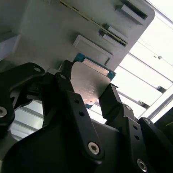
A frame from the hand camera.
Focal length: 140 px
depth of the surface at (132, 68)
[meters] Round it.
Around 0.23 m

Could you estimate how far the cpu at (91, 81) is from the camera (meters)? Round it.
Around 0.14 m

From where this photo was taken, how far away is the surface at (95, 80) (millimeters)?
Around 142 mm

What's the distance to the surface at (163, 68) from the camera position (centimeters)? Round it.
Around 23 cm

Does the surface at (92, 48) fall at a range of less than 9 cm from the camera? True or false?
False

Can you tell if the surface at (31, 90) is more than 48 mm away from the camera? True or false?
True

